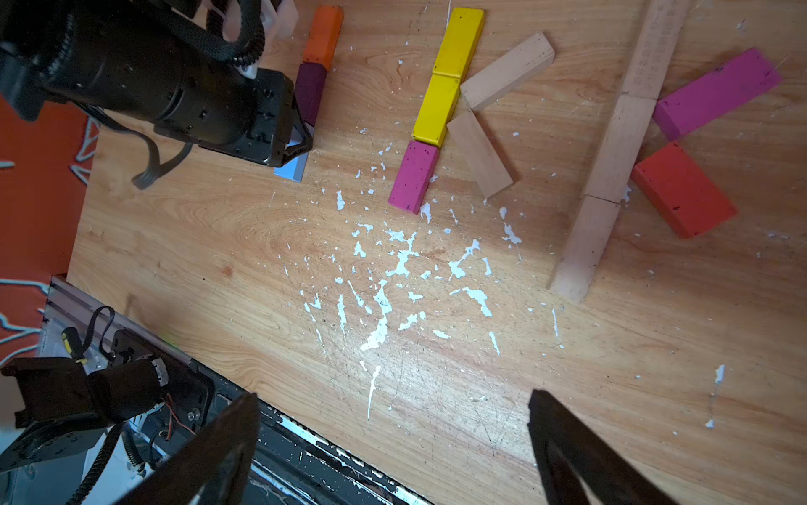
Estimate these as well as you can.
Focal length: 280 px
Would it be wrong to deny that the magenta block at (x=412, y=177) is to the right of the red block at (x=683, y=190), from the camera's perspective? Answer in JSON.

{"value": "no"}

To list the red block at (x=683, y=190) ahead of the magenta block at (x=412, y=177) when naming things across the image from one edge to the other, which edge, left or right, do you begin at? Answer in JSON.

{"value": "right"}

